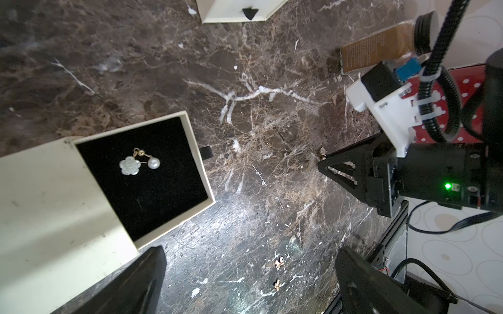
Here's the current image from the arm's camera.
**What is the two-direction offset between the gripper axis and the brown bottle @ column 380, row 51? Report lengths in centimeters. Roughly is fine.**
18 right, 10 up

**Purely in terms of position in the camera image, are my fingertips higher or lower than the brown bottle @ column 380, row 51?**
lower

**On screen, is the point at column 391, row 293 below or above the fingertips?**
below

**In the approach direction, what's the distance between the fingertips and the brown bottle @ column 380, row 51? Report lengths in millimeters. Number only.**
215

